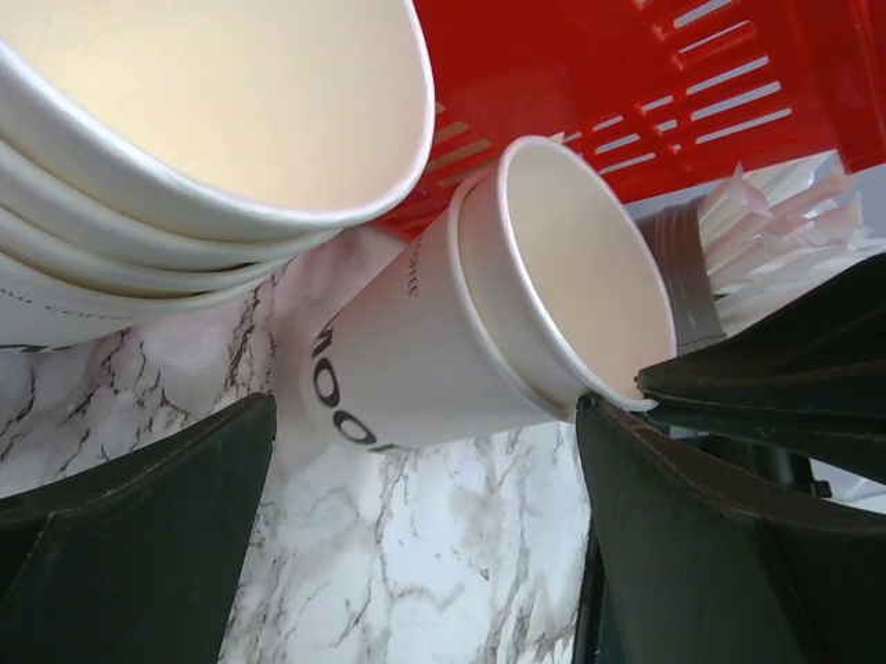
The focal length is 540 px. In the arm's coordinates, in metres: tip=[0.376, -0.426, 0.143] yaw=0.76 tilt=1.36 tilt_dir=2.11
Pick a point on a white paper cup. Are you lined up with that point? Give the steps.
White paper cup: pixel (236, 121)
Spot straight below the gripper: (222, 460)
Offset right in the picture ≈ -0.064 m (measured parallel to the ground, though from here the point appears right of the landing spot)
Offset up in the picture ≈ 0.056 m
Picture right, in the arm's axes = (cos(yaw), sin(yaw)) = (cos(0.76), sin(0.76)) = (0.725, 0.689)
Picture up, in the arm's axes = (-sin(yaw), cos(yaw)) = (-0.689, 0.725)
Move = offset right × picture right + offset up × picture up = -0.064 × (0.725, 0.689) + 0.056 × (-0.689, 0.725) = (-0.085, -0.003) m
Target = tip + move = (0.376, -0.426) + (-0.085, -0.003) = (0.291, -0.429) m
Distance to move = √((-0.085)² + (-0.003)²) = 0.085 m
Lined up (within 0.02 m)? 0.085 ≥ 0.02, so no
